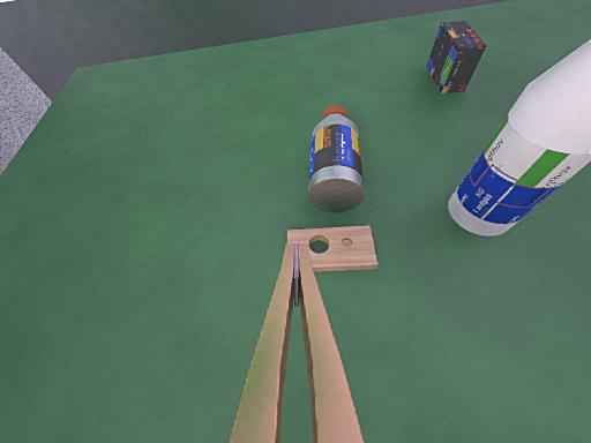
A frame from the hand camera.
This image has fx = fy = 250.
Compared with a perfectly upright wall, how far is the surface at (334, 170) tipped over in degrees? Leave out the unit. 85
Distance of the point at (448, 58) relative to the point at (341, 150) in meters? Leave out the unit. 0.229
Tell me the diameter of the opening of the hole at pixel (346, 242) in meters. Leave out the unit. 0.010
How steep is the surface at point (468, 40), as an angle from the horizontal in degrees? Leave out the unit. 1
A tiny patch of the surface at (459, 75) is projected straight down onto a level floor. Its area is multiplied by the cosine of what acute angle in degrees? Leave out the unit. 90
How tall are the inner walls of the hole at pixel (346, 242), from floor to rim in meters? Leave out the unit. 0.004
